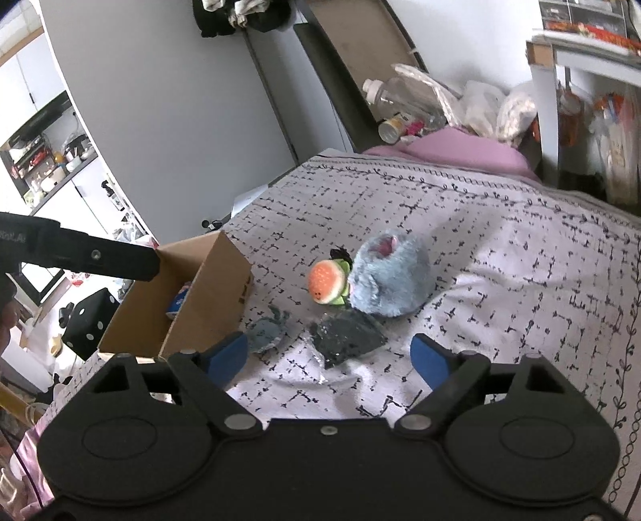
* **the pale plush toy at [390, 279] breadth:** 8.4cm
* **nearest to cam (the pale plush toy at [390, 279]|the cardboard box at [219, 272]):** The pale plush toy
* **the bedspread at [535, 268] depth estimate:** 28.5cm
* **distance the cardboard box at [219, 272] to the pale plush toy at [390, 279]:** 21.3cm
